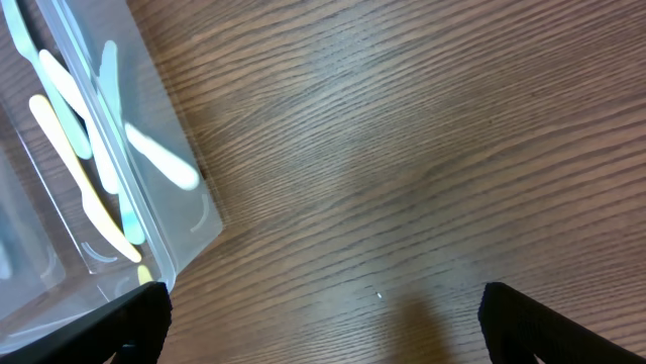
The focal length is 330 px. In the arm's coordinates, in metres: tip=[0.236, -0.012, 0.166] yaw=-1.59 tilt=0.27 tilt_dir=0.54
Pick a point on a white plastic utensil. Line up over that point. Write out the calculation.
White plastic utensil: at (99, 217)
Where the gripper would land: (353, 180)
Gap right in the image: about -0.233 m
Gap up in the image: about -0.042 m
Image right, in the arm's axes = (cos(yaw), sin(yaw)) = (cos(-1.59), sin(-1.59)) = (-0.019, -1.000)
Image up, in the arm's axes = (-sin(yaw), cos(yaw)) = (1.000, -0.019)
Move = gap right * image right + gap up * image up = -0.233 * (-0.019, -1.000) + (-0.042) * (1.000, -0.019) = (-0.038, 0.234) m
Target = tip + move = (0.236, -0.012) + (-0.038, 0.234) = (0.198, 0.222) m
Length of the move = sqrt((-0.038)^2 + 0.234^2) = 0.237 m
Lined up before the move (within 0.02 m)? 0.237 >= 0.02, so no
